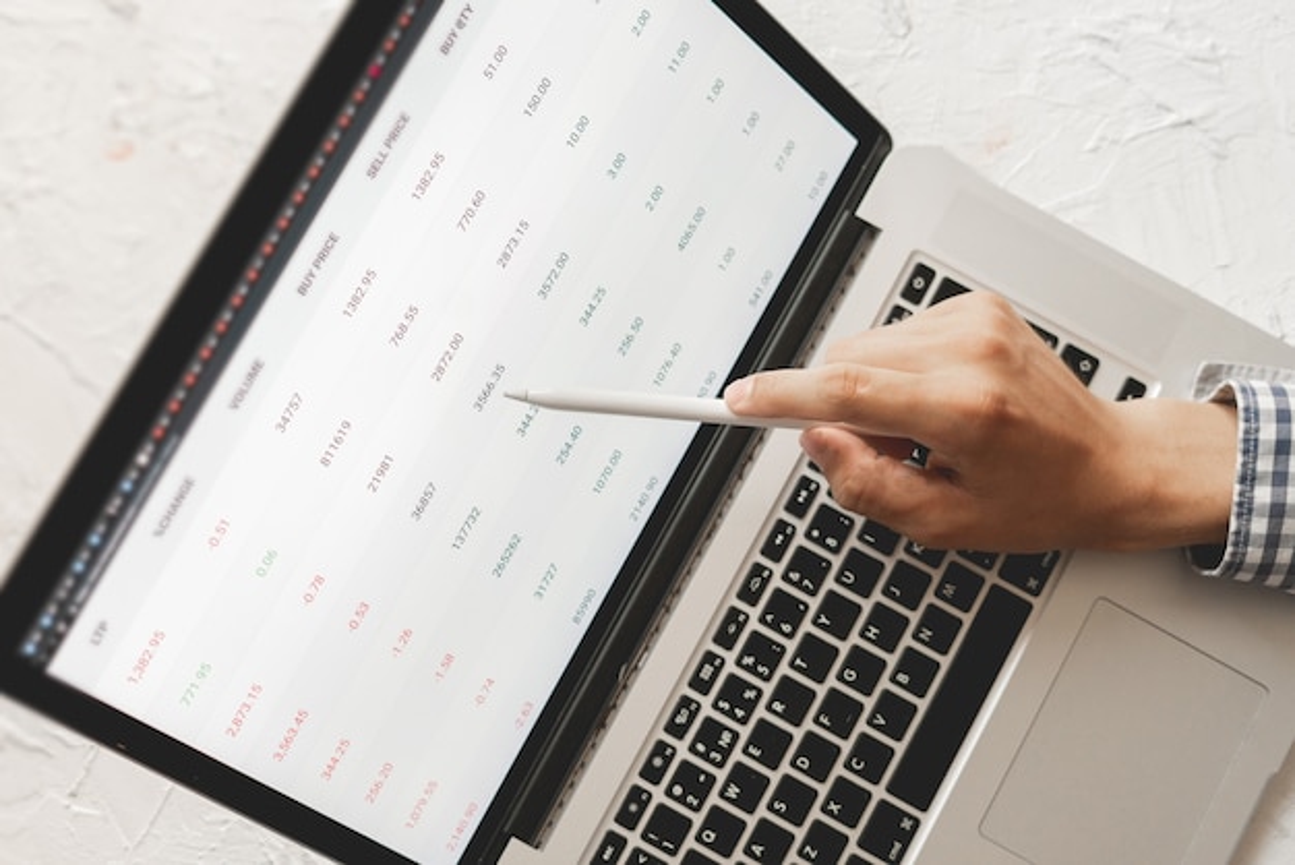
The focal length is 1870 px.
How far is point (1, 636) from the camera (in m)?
0.595
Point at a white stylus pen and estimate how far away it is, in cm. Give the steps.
Location: (646, 406)
Opposite edges: (505, 392), (811, 423)
Size in the image = sqrt((811 - 505)^2 + (423 - 392)^2) = 308 px
Real size ≈ 11.4 cm
Depth = focal length * real size / size in the image = 1870 * 11.4 / 308 = 69.2 cm
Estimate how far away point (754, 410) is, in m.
0.697
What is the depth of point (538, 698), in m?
0.719
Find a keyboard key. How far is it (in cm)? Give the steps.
Location: (958, 698)
Opposite edges: (905, 801), (1012, 594)
Size in the image = sqrt((1012 - 905)^2 + (801 - 594)^2) = 233 px
Real size ≈ 9.3 cm
Depth = focal length * real size / size in the image = 1870 * 9.3 / 233 = 74.6 cm
